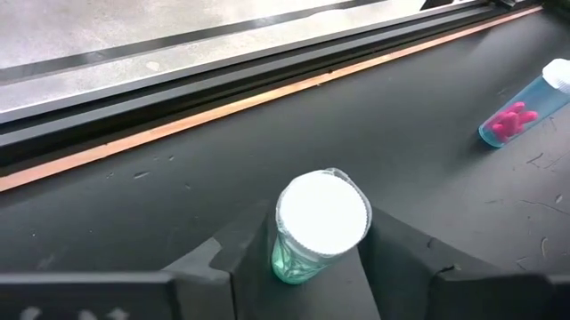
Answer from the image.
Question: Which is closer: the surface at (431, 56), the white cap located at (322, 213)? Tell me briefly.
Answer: the white cap located at (322, 213)

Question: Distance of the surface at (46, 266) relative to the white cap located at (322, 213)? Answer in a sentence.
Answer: That's roughly 13.3 centimetres.

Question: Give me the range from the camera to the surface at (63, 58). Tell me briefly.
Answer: 116.0 centimetres.

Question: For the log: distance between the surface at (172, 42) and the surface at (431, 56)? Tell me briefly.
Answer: Roughly 133.0 centimetres.

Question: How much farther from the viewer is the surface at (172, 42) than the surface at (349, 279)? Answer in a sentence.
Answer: I'd say 118.5 centimetres.

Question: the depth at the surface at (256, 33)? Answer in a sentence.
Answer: Its depth is about 150.5 centimetres.

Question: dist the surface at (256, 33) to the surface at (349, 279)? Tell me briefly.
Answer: Straight line: 155.4 centimetres.

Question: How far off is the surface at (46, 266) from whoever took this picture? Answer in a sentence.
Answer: Its depth is about 12.9 centimetres.

